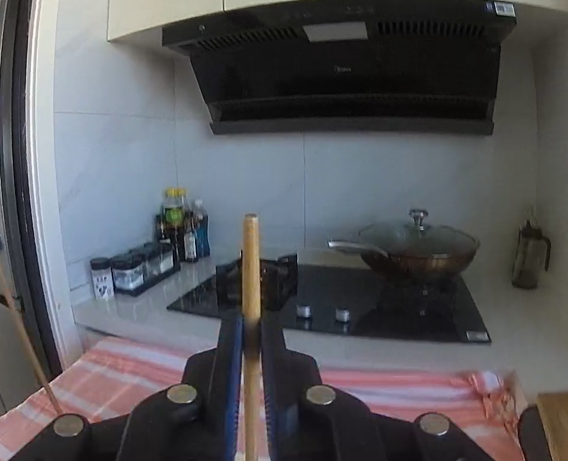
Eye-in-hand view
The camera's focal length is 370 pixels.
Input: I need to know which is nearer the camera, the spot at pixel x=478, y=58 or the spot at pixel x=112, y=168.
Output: The spot at pixel x=478, y=58.
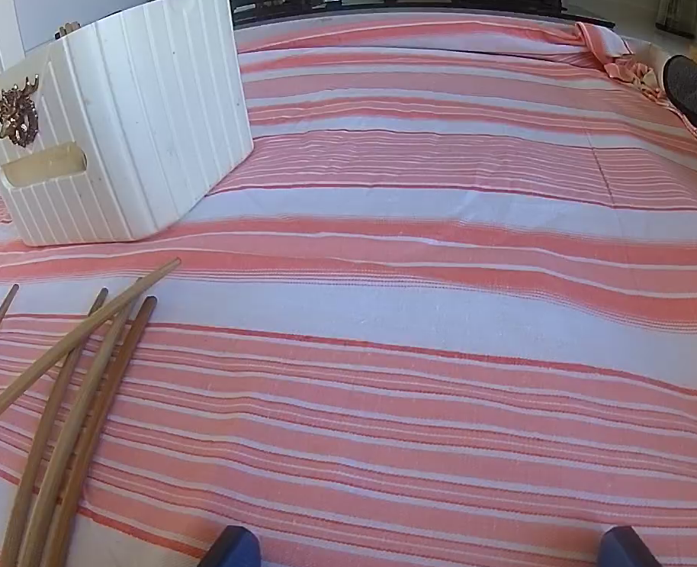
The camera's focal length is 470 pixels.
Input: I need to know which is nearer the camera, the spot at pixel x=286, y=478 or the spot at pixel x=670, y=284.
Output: The spot at pixel x=286, y=478.
